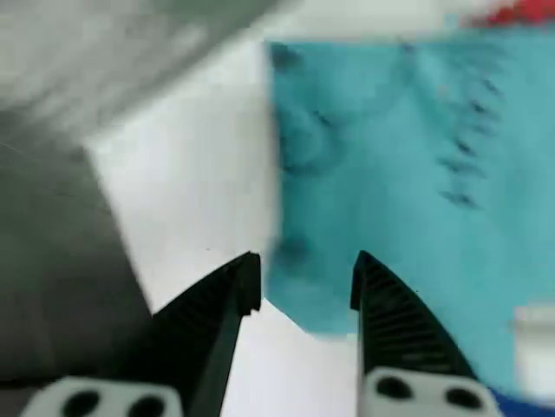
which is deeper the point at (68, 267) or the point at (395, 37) point at (68, 267)
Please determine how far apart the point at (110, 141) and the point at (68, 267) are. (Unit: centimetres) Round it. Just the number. 72
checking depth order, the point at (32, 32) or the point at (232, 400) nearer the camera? point at (232, 400)
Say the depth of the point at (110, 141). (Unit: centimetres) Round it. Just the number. 33
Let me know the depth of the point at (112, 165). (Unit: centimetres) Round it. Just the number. 32
